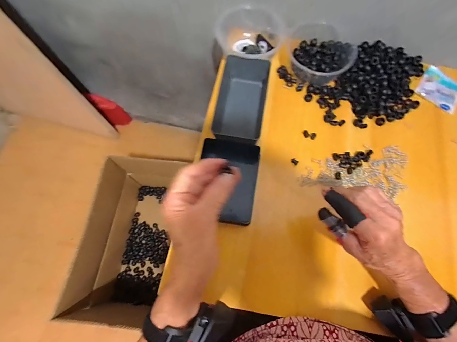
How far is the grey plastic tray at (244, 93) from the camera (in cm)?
45.2
